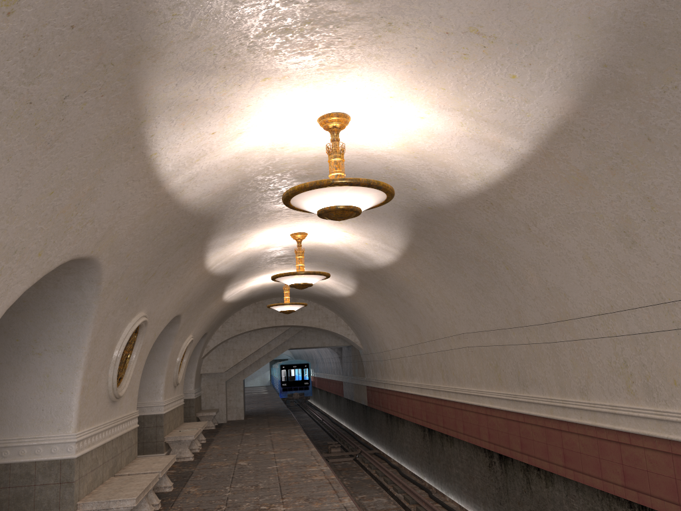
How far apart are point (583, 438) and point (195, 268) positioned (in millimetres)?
5962

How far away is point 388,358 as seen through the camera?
16.3 meters

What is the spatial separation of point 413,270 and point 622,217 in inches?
210

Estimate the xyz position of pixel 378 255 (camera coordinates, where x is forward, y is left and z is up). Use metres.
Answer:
(10.59, -0.69, -0.01)

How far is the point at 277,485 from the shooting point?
910 cm

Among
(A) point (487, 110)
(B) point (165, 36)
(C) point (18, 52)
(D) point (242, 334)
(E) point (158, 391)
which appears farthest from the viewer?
(D) point (242, 334)

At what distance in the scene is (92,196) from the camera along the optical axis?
14.5 feet

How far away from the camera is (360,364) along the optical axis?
2113cm

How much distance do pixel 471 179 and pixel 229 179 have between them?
101 inches

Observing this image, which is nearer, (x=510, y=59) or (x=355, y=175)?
(x=510, y=59)

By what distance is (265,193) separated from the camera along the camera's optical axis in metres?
7.35

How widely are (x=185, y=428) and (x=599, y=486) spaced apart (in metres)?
9.87

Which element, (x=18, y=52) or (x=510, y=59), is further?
(x=510, y=59)

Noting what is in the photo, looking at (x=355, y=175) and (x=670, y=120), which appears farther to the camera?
(x=355, y=175)

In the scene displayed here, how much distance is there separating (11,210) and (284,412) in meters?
20.6

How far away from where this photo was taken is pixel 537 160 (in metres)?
5.18

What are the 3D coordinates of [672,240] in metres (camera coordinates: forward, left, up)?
(4.63, -2.60, 0.12)

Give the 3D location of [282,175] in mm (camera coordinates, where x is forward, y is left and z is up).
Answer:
(6792, 670, 923)

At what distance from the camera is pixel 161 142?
455 cm

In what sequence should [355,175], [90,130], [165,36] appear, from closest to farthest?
[165,36] < [90,130] < [355,175]

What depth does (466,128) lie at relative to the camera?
5.24 metres

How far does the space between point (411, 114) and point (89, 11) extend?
305 cm

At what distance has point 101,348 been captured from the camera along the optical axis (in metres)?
6.88
